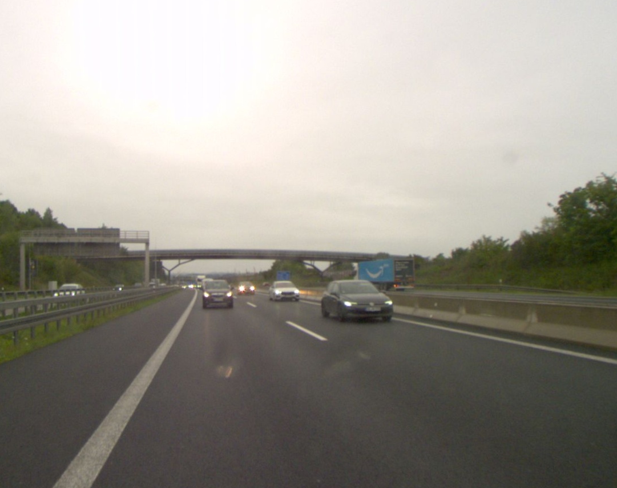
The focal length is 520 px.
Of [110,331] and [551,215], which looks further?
[551,215]

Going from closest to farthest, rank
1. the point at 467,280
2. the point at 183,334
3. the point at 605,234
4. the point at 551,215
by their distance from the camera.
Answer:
the point at 183,334
the point at 605,234
the point at 551,215
the point at 467,280

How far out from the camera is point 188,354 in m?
11.4

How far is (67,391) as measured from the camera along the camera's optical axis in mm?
7534

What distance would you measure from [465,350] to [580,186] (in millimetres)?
46688

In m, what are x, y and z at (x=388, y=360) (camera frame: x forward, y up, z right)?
(10.50, -2.31, 1.43)

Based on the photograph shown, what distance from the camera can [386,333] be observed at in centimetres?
1525

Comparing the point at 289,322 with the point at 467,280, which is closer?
the point at 289,322

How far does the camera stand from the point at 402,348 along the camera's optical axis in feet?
40.5

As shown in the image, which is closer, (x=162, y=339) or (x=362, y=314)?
(x=162, y=339)

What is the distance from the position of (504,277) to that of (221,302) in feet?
126

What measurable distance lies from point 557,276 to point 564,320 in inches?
1629

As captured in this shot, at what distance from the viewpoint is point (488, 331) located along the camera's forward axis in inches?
603

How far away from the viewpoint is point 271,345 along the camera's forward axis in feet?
42.2

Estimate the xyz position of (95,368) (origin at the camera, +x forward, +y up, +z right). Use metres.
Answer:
(9.54, -2.47, -4.27)

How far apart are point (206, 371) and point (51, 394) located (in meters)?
2.84

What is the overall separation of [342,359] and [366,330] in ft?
18.2

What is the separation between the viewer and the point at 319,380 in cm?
849

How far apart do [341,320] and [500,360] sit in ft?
29.9

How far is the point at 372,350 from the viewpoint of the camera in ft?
39.8

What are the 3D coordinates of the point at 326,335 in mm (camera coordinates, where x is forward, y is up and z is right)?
(15093, -2657, 354)

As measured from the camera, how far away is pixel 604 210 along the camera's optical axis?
4987 cm

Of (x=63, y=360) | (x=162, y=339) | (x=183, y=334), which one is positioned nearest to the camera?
(x=63, y=360)
